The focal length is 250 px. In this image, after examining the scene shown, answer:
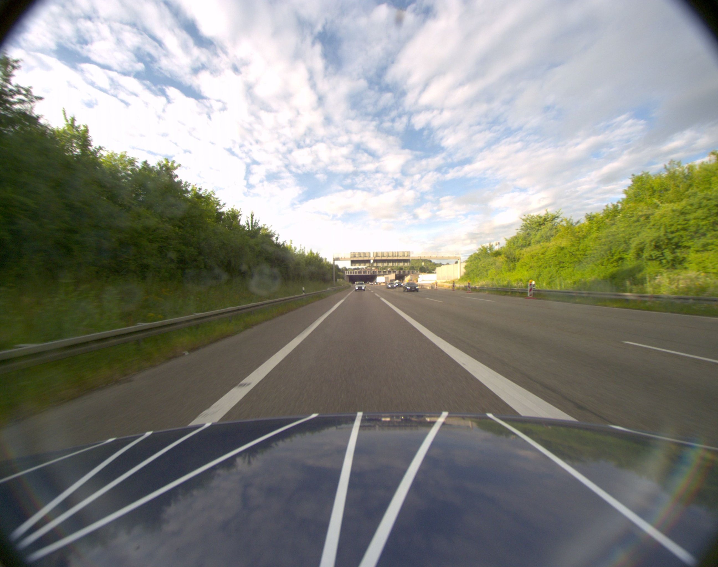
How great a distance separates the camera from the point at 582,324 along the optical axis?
28.3 feet

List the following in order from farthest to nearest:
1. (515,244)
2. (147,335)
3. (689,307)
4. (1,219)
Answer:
(515,244) → (689,307) → (1,219) → (147,335)

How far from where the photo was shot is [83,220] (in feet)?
28.0

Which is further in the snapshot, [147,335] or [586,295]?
[586,295]

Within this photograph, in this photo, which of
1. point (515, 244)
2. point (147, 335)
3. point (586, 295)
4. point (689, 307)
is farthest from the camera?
point (515, 244)

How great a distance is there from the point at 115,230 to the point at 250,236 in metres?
14.5

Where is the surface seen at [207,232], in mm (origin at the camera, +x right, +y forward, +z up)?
(-9893, 16301, 3475)

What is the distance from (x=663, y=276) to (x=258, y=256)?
96.5ft

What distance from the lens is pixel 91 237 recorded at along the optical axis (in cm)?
895

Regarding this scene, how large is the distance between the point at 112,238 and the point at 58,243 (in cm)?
238

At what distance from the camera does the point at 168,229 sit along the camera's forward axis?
42.9ft

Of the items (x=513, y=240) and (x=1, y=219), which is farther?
(x=513, y=240)

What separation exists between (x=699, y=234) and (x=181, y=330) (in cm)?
2859

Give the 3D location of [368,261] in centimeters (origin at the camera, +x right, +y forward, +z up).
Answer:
(202, 6329, 615)

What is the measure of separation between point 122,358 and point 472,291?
3218 cm

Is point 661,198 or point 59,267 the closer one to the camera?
point 59,267

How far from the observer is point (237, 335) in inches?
333

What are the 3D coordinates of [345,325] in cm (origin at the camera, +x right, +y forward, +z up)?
(-58, 993, -153)

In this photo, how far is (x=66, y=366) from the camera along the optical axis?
403 cm

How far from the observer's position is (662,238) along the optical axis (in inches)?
656

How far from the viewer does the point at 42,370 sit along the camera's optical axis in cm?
371

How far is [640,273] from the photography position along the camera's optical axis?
56.9 ft

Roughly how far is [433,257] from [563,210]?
25.7 metres
